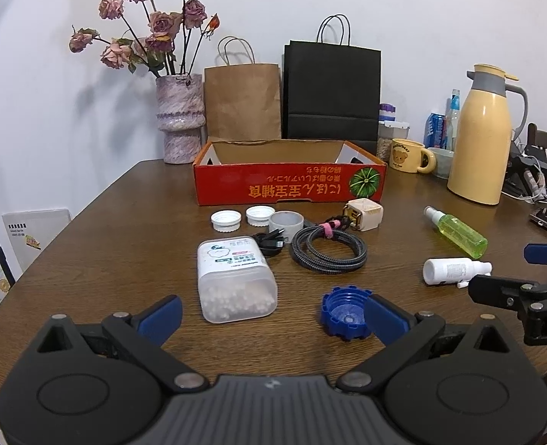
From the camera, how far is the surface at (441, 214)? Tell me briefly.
39.5cm from the camera.
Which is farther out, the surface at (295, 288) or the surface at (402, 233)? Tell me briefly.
The farther one is the surface at (402, 233).
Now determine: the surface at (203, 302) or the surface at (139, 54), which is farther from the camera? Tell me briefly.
The more distant is the surface at (139, 54).
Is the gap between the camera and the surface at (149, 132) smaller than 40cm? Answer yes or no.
No.
